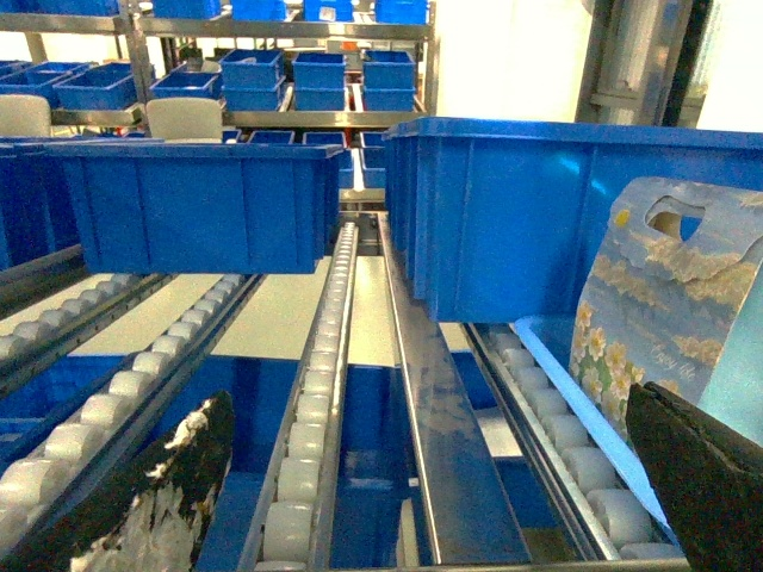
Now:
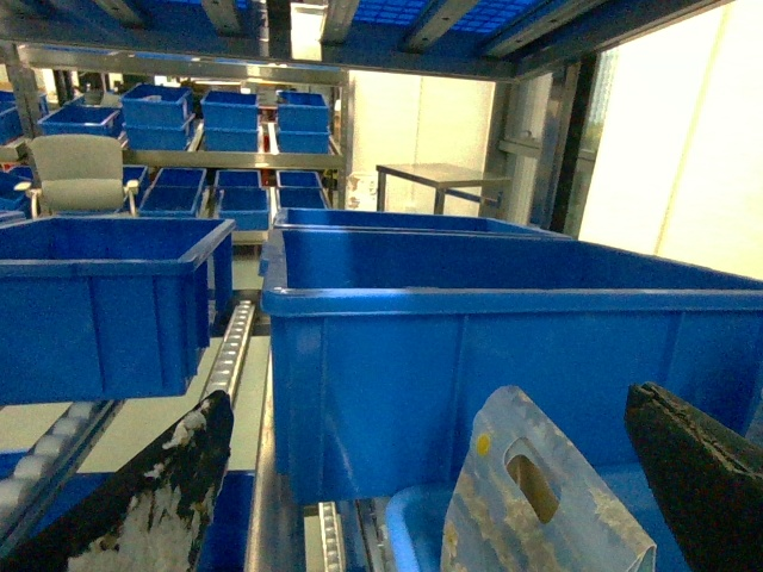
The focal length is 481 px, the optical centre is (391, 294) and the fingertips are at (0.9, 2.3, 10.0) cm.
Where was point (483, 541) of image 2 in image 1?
[620, 296]
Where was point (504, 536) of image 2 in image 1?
[644, 276]
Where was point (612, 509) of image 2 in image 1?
[757, 197]
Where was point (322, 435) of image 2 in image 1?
[462, 253]
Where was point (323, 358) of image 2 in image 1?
[467, 179]
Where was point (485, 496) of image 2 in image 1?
[624, 256]
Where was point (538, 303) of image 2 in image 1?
[666, 136]
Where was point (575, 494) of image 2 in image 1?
[720, 204]
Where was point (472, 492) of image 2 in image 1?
[609, 265]
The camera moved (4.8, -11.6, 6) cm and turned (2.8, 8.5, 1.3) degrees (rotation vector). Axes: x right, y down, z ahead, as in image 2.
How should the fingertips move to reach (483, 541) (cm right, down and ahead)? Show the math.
Match in image 1: (620, 296)
Lens distortion: small
Corrected for the turn = (620, 296) rotated by (-2.8, -8.5, -1.3) degrees = (538, 315)
Disparity in y = 315 - 541 = -226 px
Pixels from centre = 315 - 294 = 21 px
Depth = (focal length * move down - pixels from centre * move ahead) / disparity = (481 * (-11.6) - 21 * 6) / (-226) = (-5579.6 - 126) / (-226) = -5705.6 / (-226) = 25.2 cm
Right of the camera: about 4.9 cm
Down from the camera: about 13.1 cm
Offset = (right, down, depth) - fingertips = (4.9, 13.1, 25.2) - (0.9, 2.3, 10.0) = (4.0, 10.8, 15.2) cm
Between the fingers? no
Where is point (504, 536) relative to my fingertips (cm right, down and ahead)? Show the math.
Match in image 1: (644, 276)
Lens distortion: small
Corrected for the turn = (644, 276) rotated by (-2.8, -8.5, -1.3) degrees = (559, 295)
Disparity in y = 295 - 536 = -241 px
Pixels from centre = 295 - 294 = 1 px
Depth = (focal length * move down - pixels from centre * move ahead) / disparity = (481 * (-11.6) - 1 * 6) / (-241) = (-5579.6 - 6) / (-241) = -5585.6 / (-241) = 23.2 cm
Right of the camera: about 5.5 cm
Down from the camera: about 11.9 cm
Offset = (right, down, depth) - fingertips = (5.5, 11.9, 23.2) - (0.9, 2.3, 10.0) = (4.6, 9.6, 13.2) cm
Between the fingers? no
